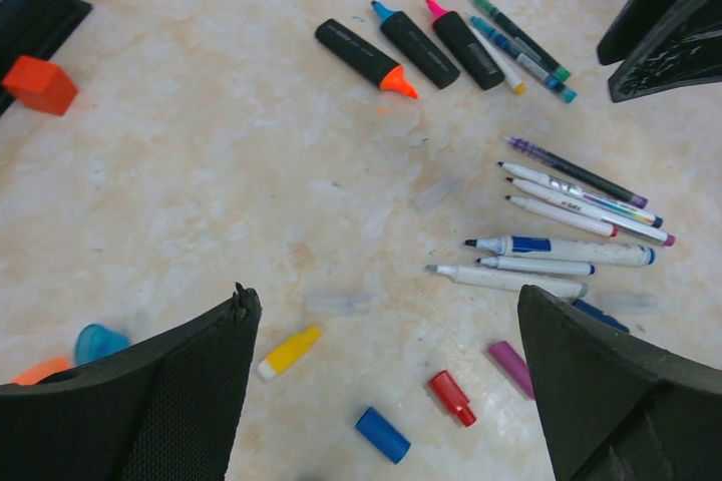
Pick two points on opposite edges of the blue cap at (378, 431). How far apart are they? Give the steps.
Actual size ≈ 3.1 cm
Edges: (362, 416), (403, 455)
Size in pixels = sqrt((403 - 362)^2 + (455 - 416)^2) = 57 px
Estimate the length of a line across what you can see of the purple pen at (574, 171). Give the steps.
Actual size ≈ 11.9 cm
Edges: (504, 137), (644, 205)
Size in pixels = sqrt((644 - 504)^2 + (205 - 137)^2) = 156 px
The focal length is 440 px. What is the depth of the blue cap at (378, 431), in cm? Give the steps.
Depth = focal length * actual size / size in pixels = 440 * 3.1 / 57 = 23.9 cm
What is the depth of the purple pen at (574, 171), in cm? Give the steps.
Depth = focal length * actual size / size in pixels = 440 * 11.9 / 156 = 33.6 cm
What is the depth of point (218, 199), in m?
0.293
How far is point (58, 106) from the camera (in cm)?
29.3
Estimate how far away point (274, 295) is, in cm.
27.4
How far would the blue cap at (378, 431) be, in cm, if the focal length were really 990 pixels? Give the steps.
Depth = focal length * actual size / size in pixels = 990 * 3.1 / 57 = 53.8 cm
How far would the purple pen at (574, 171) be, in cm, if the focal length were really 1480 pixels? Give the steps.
Depth = focal length * actual size / size in pixels = 1480 * 11.9 / 156 = 112.9 cm
